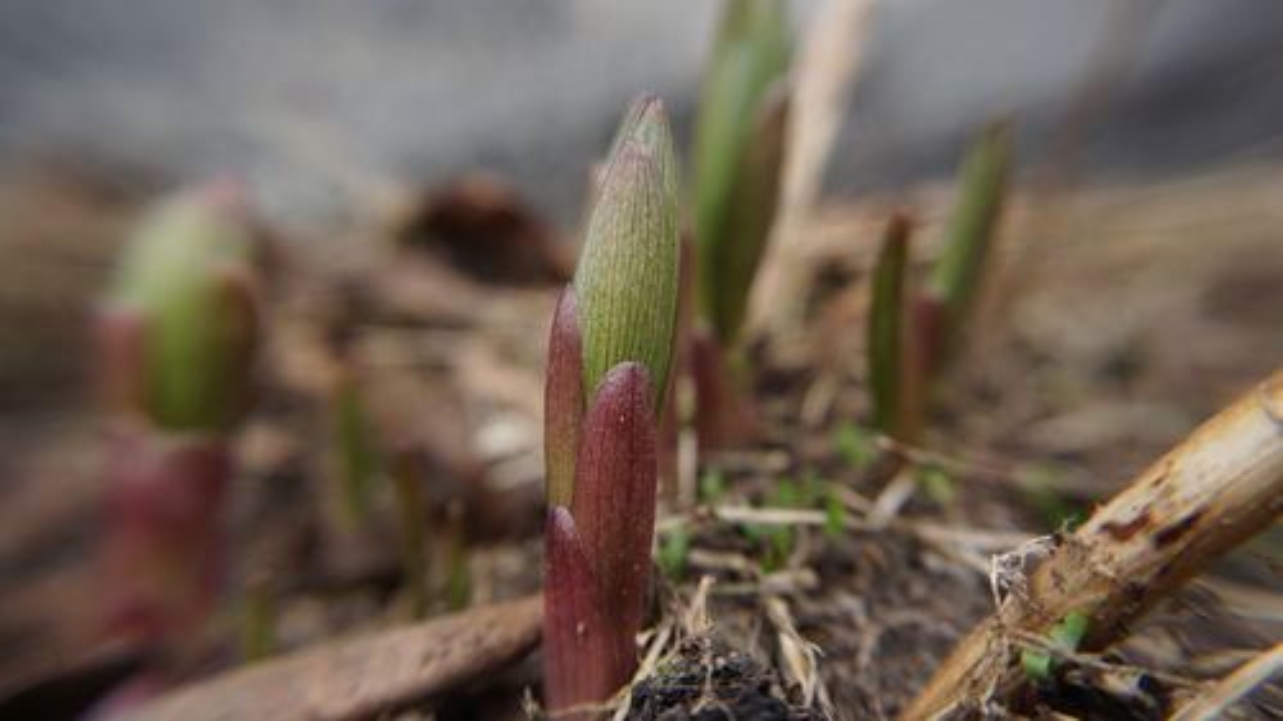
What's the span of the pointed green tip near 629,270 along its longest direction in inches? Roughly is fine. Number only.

1

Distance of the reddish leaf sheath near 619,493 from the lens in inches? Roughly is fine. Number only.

3

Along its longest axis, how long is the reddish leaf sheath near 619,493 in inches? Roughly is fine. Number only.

1

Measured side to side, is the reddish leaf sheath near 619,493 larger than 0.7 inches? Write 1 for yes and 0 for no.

0

